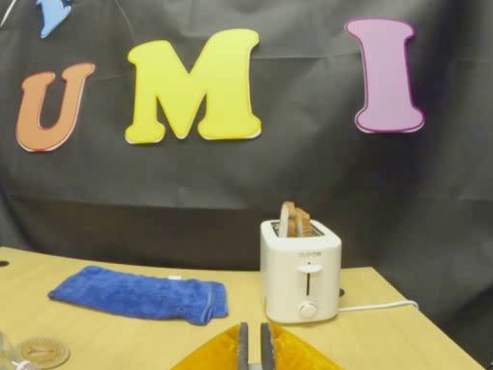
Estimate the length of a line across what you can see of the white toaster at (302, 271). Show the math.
Physical span: about 12.8 cm
Endpoints: (261, 271), (339, 271)
Apparent span = 339 - 261 = 78 px
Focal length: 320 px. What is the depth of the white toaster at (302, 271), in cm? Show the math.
Depth = focal length * physical span / apparent span = 320 * 12.8 / 78 = 52.5 cm
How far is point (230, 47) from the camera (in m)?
0.684
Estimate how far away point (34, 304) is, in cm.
52.5
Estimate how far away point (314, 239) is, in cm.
49.8
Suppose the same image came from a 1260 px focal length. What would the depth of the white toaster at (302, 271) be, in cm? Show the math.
Depth = focal length * physical span / apparent span = 1260 * 12.8 / 78 = 206.8 cm
